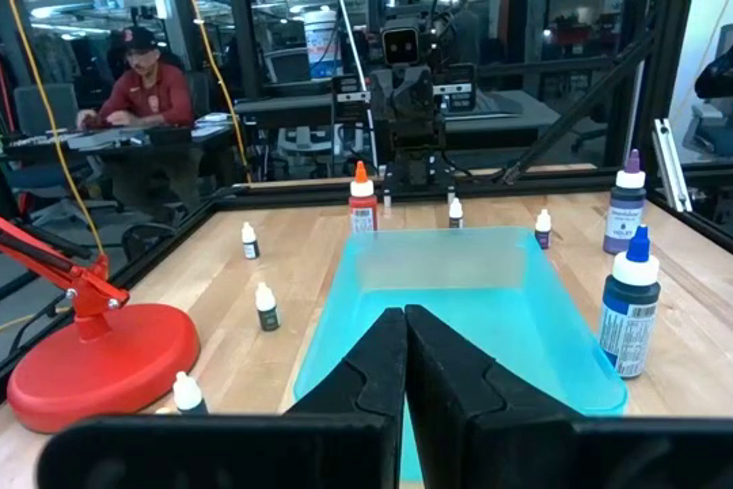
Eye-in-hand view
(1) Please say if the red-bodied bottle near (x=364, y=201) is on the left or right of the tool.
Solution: Should be left.
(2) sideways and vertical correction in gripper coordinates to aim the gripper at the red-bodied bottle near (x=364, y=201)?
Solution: The gripper should go 1.4 centimetres left and 7.3 centimetres down.
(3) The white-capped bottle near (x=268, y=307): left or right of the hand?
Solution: Confirmed: left.
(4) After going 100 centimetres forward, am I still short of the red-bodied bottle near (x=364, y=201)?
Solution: Nope
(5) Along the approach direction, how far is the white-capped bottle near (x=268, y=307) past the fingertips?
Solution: Roughly 28.2 centimetres.
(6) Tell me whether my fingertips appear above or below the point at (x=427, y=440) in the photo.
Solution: The fingertips appear above the point at (x=427, y=440) in the photo.
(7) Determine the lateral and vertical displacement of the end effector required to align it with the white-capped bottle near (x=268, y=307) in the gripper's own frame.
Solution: You'd move 10.6 centimetres left and 14.2 centimetres down.
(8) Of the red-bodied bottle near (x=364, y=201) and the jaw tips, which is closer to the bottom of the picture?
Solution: The jaw tips are nearer the bottom of the picture than the red-bodied bottle near (x=364, y=201).
